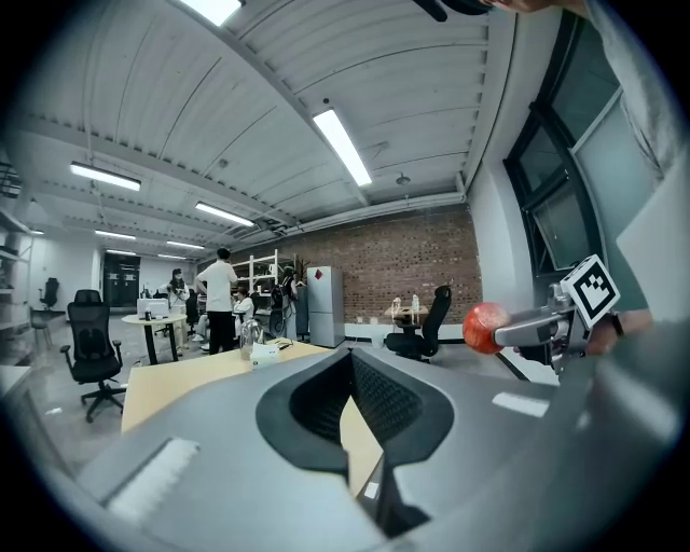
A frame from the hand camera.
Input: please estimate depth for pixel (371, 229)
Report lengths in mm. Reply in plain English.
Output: The depth of pixel (371, 229) is 3162 mm.
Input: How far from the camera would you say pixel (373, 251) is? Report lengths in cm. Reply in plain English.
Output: The range from the camera to pixel (373, 251) is 312.6 cm.
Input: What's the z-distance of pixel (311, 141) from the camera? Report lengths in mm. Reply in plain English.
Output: The camera sees pixel (311, 141) at a depth of 1610 mm.
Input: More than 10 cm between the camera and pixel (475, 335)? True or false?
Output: True
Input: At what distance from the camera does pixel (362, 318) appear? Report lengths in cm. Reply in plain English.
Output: The camera is separated from pixel (362, 318) by 314.0 cm.
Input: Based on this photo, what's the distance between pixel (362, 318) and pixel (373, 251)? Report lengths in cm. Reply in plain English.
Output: Measured point to point, pixel (362, 318) and pixel (373, 251) are 133.3 cm apart.
